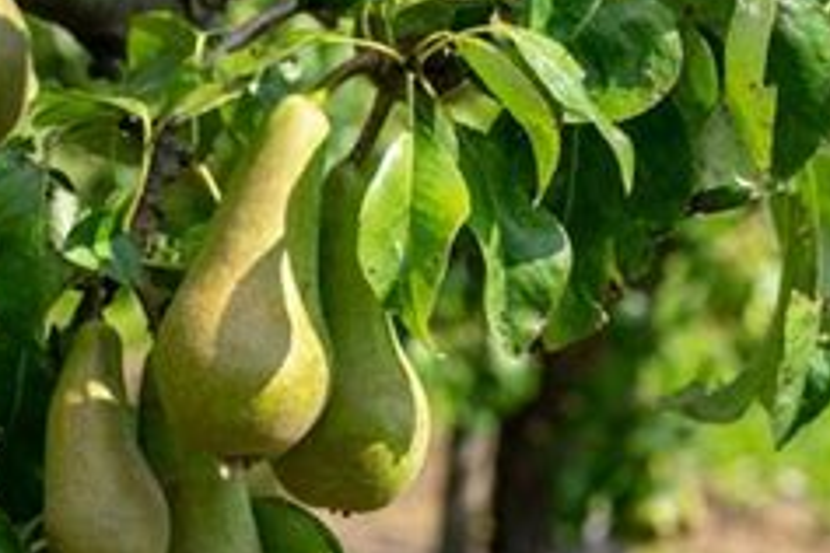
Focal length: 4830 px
- How far would I have to move to get from the pear near (365, 383) to the green pear near (253, 302) in a straight line in feet?
= 0.2
- how long is the green pear near (253, 302) actually, not in the image
(in feet)
= 0.4
- Give me a length estimate for the pear near (365, 383). (in feet)
= 0.4
